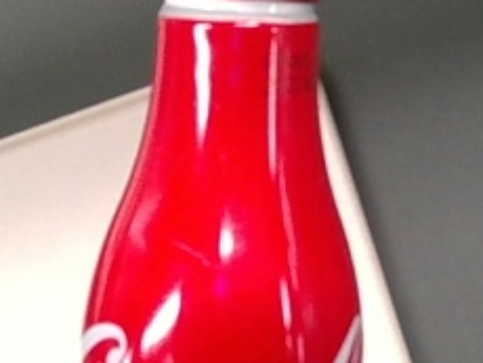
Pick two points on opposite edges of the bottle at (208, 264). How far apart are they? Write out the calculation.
Real size ≈ 4.1 cm
Opposite edges: (99, 264), (351, 264)
Size in the image = 351 - 99 = 252 px
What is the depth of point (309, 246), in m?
0.126
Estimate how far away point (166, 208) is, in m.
0.125
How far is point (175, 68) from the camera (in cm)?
12.7
